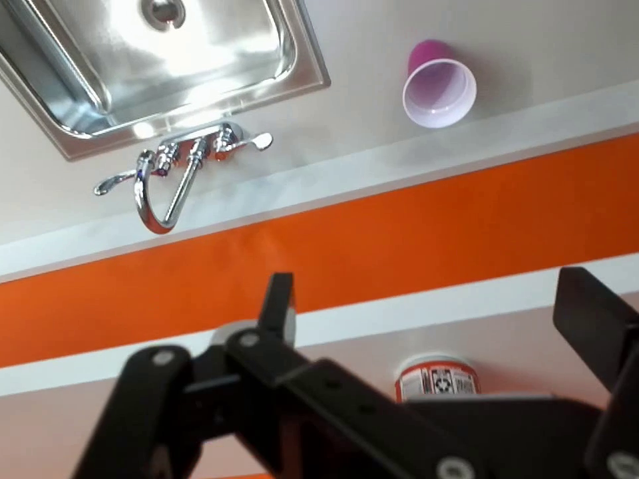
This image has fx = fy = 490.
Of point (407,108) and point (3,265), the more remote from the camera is point (3,265).
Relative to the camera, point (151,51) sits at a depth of 82 centimetres.
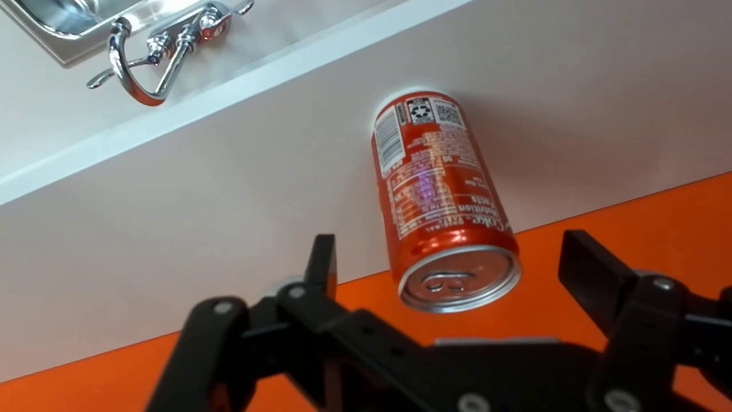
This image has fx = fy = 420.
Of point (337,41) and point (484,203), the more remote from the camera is point (337,41).
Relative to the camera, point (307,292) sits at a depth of 11 centimetres.
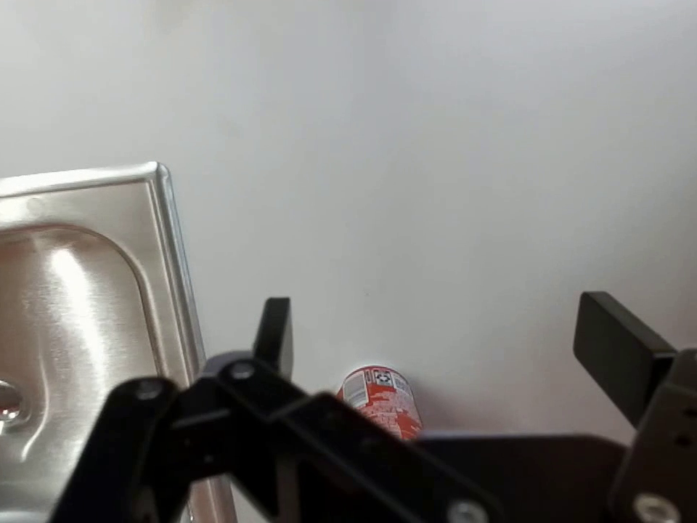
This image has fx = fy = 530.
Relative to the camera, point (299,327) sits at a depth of 37 centimetres.
